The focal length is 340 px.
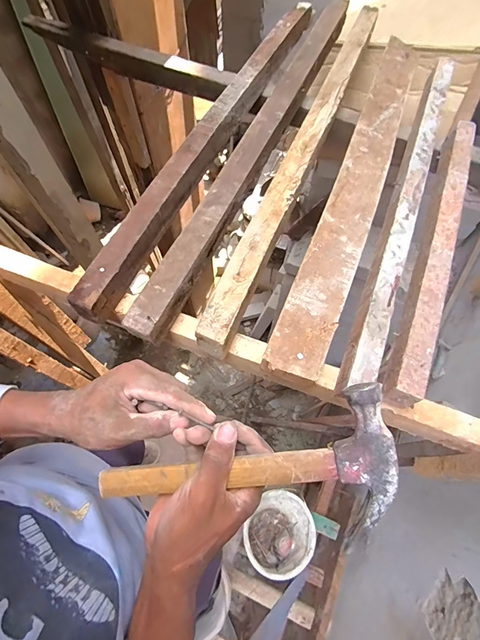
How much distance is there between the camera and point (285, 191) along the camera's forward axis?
52.8 centimetres

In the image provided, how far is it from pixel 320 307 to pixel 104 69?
90.1 cm

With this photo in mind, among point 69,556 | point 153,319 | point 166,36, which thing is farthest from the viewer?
point 166,36

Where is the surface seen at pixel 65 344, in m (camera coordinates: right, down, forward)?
(-0.418, 0.058, 0.802)

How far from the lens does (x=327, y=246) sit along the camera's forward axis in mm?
504

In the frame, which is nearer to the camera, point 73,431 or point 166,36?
point 73,431

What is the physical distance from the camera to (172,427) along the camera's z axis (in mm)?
299

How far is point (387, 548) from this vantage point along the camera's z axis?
3.155 ft

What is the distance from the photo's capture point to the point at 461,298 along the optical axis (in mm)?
1100

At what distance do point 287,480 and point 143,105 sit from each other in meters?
1.121

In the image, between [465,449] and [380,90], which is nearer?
[465,449]

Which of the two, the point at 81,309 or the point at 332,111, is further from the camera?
the point at 332,111

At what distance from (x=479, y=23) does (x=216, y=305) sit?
94.4cm

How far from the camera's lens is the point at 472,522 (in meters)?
0.699

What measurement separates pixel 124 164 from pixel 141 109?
710 mm

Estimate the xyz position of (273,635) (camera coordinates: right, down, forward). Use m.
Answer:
(0.111, 1.037, 1.102)

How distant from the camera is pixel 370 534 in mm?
1076

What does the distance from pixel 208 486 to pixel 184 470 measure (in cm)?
3.7

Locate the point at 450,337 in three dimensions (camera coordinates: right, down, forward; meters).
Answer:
(0.680, 0.057, 1.083)

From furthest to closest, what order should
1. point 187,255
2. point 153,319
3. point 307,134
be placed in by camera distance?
point 307,134 → point 187,255 → point 153,319

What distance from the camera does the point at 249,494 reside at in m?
0.299

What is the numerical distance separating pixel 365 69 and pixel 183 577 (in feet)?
3.769

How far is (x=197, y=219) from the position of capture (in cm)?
49.9
